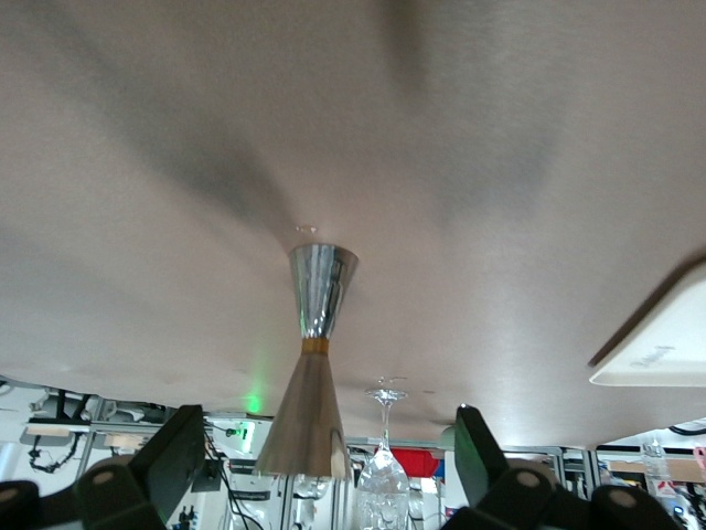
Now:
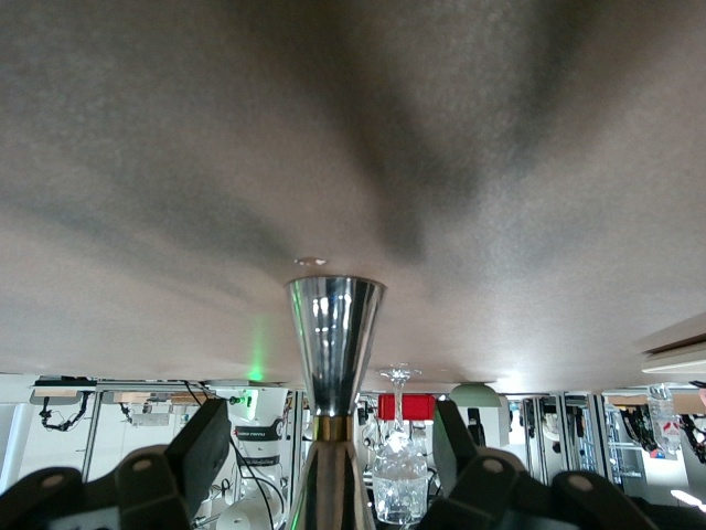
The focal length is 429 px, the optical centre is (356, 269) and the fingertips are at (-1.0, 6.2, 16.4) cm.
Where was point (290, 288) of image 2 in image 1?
[292, 257]
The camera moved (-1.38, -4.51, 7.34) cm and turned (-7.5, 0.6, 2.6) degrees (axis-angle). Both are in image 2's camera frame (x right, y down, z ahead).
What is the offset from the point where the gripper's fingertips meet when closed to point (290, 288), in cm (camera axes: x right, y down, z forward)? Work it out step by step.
In image 1: (292, 257)
Lens distortion: small
Without the rotation = (292, 257) rotated by (7.5, -0.6, -2.6) degrees = (285, 203)
Parallax in y = 203 - 288 = -85 px
Pixels from centre = 203 - 269 = -66 px
Depth = (focal length · move down - pixels from centre · move ahead) / parallax = (429 · (-4.51) - (-66) · 7.34) / (-85) = (-1934.79 - (-484.44)) / (-85) = -1450.35 / (-85) = 17.1 cm
Right of the camera = (x - centre x) · depth / focal length = (290 - 356) · 17.1 / 429 = -2.6 cm
Down from the camera = (y - centre y) · depth / focal length = (288 - 269) · 17.1 / 429 = 0.8 cm
From the fingertips = (right, down, depth) - fingertips = (-2.6, 0.8, 17.1) - (-1.0, 6.2, 16.4) = (-1.6, -5.4, 0.7) cm
Between the fingers? no
